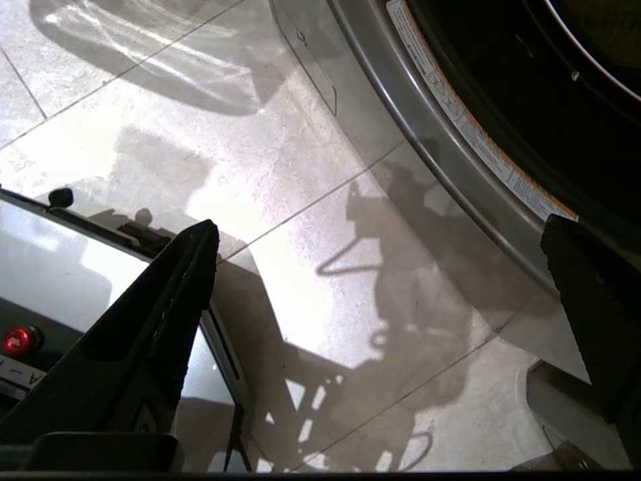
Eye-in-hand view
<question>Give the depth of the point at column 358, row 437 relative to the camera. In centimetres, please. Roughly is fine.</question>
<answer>67 cm</answer>
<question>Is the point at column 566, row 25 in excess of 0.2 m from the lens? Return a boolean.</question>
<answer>true</answer>
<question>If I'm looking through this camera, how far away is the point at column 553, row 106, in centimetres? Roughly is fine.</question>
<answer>31 cm</answer>
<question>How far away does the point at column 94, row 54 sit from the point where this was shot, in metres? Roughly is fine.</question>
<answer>0.70 m</answer>
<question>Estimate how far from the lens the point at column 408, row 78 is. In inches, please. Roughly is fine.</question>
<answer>15 in</answer>
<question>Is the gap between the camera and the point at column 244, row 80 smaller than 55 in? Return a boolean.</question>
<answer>true</answer>
